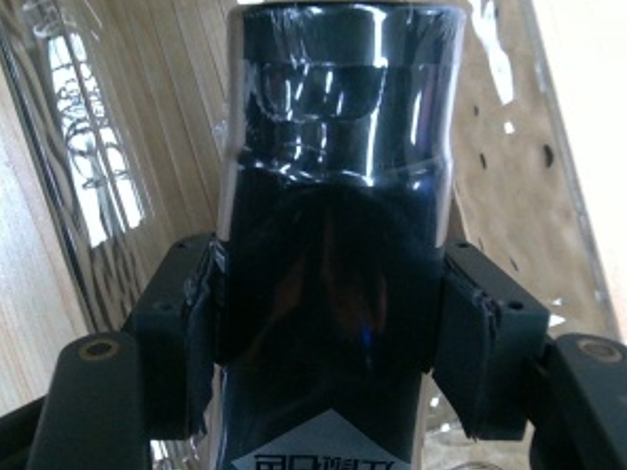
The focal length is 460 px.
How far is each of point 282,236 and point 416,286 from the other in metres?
0.025

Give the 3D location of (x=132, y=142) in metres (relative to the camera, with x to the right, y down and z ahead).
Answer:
(-0.080, -0.041, 0.198)

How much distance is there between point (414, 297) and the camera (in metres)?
0.081

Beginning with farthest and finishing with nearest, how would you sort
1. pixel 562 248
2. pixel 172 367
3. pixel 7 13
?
pixel 7 13, pixel 562 248, pixel 172 367

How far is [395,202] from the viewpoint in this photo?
0.249 ft

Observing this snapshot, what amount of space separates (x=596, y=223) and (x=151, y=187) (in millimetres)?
213

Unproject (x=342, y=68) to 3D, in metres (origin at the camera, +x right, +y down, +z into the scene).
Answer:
(0.004, -0.026, 0.072)

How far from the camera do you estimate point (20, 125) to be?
0.191 m

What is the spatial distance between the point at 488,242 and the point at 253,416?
0.520 ft

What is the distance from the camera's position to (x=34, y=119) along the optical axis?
0.192 m

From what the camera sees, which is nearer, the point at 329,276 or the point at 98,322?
the point at 329,276

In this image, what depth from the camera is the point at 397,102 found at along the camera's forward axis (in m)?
0.074

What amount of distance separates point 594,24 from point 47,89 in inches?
10.03

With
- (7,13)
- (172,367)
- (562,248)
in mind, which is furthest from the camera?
(7,13)

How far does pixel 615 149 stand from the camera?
23.4cm

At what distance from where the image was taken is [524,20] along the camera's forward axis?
0.219 meters

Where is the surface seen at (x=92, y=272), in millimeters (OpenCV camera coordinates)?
(-98, 16, 197)

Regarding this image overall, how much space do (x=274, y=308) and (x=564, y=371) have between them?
1.71 inches

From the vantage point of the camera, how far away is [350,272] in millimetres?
77

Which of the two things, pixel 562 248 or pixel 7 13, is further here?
pixel 7 13

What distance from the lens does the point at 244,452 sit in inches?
3.19

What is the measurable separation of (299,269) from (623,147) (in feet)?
0.739

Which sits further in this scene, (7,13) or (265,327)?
(7,13)
